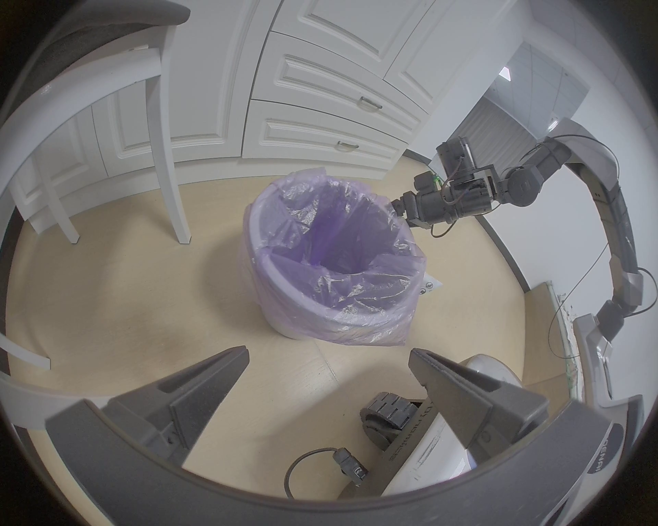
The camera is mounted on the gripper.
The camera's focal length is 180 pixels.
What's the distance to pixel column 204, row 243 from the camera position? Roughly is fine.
The camera is 15 inches from pixel column 204, row 243.
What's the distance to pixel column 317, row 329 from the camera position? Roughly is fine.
The camera is 7 inches from pixel column 317, row 329.
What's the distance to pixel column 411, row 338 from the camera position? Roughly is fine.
The camera is 18 inches from pixel column 411, row 338.
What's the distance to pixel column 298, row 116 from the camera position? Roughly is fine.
The camera is 17 inches from pixel column 298, row 116.
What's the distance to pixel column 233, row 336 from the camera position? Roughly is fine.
The camera is 12 inches from pixel column 233, row 336.
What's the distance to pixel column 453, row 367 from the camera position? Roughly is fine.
The camera is 2 inches from pixel column 453, row 367.
